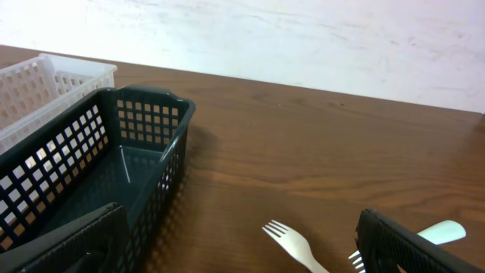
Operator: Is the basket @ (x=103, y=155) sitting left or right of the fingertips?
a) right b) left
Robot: b)
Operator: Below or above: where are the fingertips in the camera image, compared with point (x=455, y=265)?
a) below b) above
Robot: b)
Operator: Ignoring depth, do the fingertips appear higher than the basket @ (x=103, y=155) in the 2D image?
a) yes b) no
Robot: b)
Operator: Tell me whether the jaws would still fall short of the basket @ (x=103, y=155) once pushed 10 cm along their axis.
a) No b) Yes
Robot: b)
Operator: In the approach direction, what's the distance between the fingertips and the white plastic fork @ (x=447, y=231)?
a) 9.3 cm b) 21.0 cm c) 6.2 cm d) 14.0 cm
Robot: d)
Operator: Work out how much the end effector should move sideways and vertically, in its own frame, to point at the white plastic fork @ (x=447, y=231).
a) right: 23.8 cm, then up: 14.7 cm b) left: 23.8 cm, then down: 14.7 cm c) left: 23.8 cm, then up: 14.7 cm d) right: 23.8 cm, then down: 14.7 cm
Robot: d)
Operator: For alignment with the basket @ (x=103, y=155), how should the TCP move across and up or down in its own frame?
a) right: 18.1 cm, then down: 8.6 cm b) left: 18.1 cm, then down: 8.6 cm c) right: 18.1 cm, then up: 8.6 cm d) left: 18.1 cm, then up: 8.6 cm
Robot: b)
